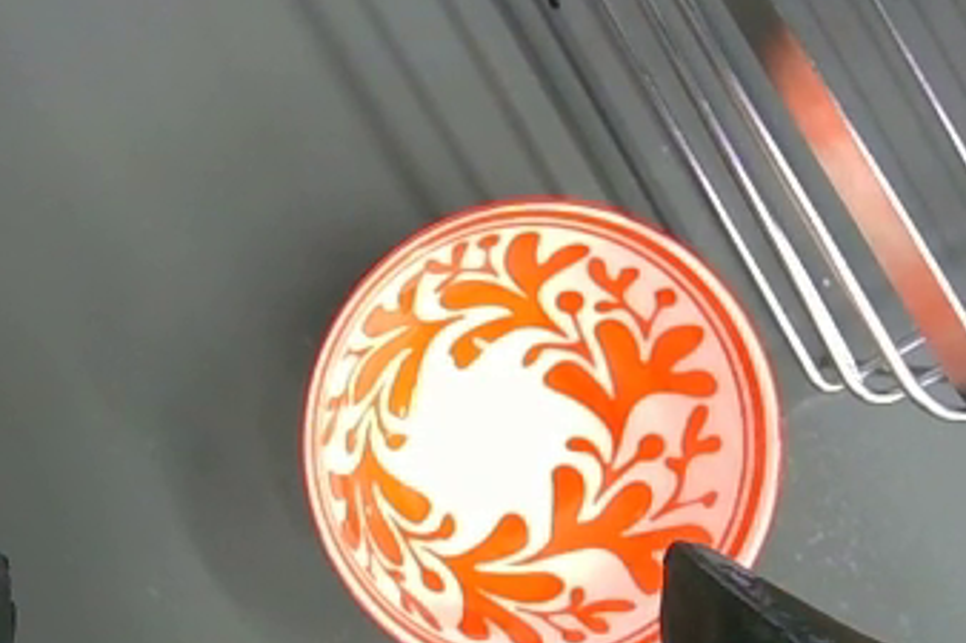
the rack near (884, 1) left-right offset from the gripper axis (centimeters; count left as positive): -17
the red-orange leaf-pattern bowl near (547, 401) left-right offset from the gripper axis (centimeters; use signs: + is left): -6
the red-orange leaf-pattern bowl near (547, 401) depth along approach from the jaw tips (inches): 5
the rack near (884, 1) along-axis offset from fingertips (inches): 9
